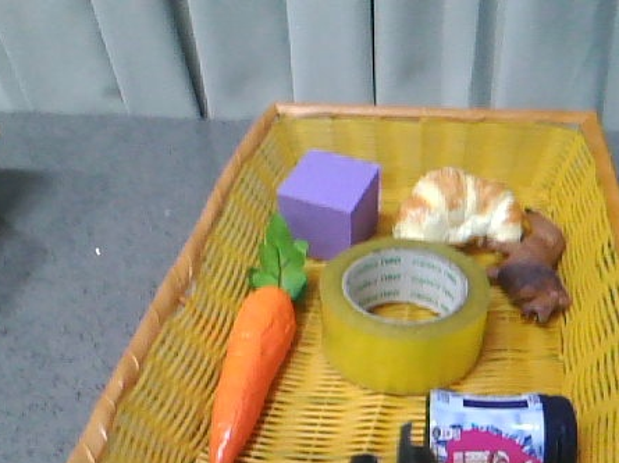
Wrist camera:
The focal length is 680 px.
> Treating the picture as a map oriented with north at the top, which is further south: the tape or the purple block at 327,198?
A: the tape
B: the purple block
A: the tape
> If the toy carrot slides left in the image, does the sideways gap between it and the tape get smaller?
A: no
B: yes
A: no
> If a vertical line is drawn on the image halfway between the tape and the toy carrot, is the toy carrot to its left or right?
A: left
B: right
A: left
